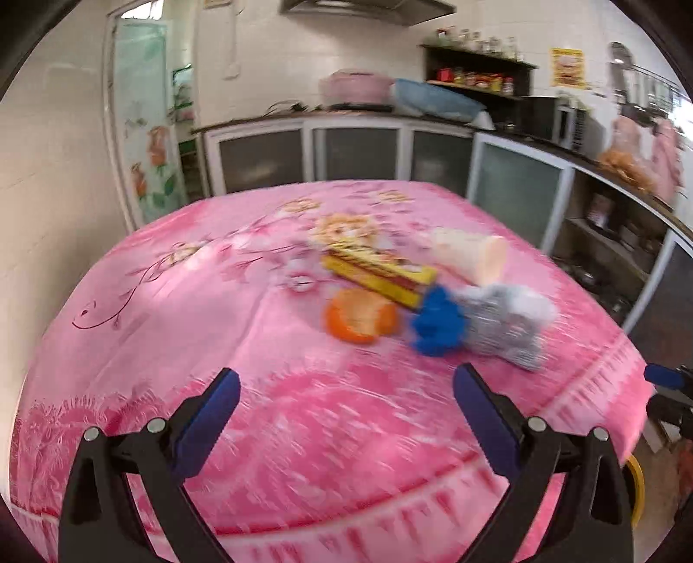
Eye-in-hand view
Distance from the orange peel seen at (361, 315) to the spot at pixel (150, 229)? Tell me briefly.
Roughly 49.7 cm.

In this picture, how far from the camera is the orange peel seen at (361, 315)? Tell me briefly.
Approximately 23.4 cm.

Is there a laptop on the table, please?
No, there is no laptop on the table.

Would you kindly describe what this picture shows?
A kitchen with a table covered by a pink floral cloth, holding a few small items such as an orange object, a yellow box and crumpled blue and grey pieces, with black gripper fingers in the foreground and cabinets behind.

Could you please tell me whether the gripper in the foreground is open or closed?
The gripper is open.

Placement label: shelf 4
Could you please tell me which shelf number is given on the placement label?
The label gives shelf 4.

